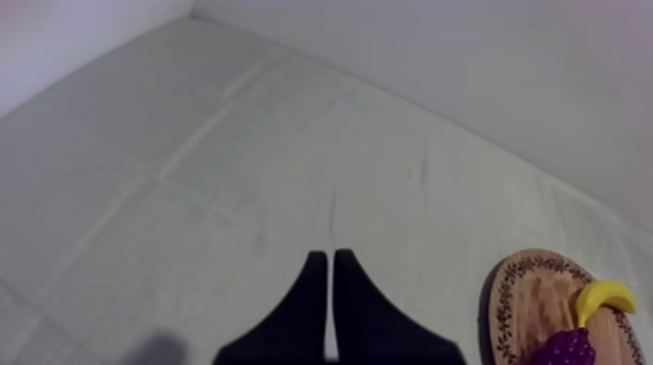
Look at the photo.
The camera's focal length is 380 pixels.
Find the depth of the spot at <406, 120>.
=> approximately 60 centimetres
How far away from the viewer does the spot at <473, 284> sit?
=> approximately 38 centimetres
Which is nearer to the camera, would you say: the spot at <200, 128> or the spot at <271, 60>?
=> the spot at <200, 128>
